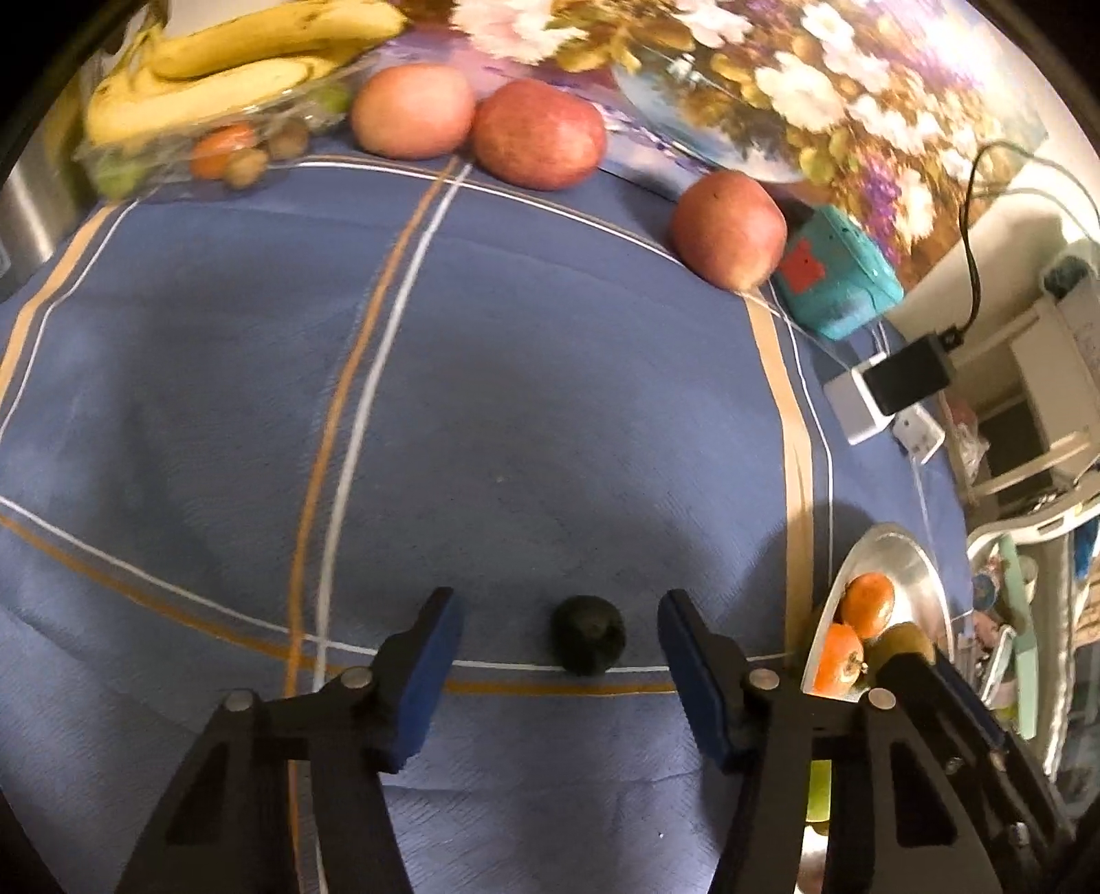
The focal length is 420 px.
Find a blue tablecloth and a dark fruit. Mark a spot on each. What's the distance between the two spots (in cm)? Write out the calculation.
Blue tablecloth: at (551, 413), depth ≈ 15.7 cm
Dark fruit: at (588, 633), depth ≈ 11.8 cm
Difference in the image plane ≈ 7.1 cm
Depth difference = 15.7 − 11.8 = 3.9 cm
Straight-line distance = √(difference in the image plane² + depth difference²) = √(7.1² + 3.9²) = 8.1 cm
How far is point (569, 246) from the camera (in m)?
0.194
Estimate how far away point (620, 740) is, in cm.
12.9
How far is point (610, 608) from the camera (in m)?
0.127
